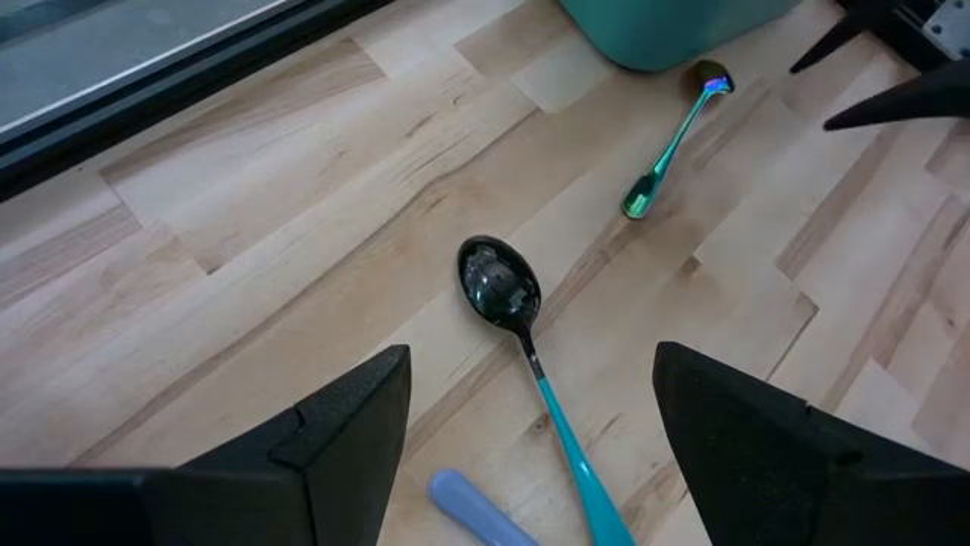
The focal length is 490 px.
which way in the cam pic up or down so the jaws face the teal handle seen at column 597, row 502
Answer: down
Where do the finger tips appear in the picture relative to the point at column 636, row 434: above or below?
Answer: above
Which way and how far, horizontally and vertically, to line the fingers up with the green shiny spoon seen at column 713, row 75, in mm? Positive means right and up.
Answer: 160, 74
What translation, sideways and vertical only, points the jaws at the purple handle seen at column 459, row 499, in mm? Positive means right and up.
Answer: -25, -131
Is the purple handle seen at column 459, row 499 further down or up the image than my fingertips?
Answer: down
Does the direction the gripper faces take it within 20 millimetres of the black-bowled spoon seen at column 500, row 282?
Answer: no
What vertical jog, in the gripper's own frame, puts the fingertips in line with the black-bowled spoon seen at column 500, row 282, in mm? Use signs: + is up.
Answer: -42
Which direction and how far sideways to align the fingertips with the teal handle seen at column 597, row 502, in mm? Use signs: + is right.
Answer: 46
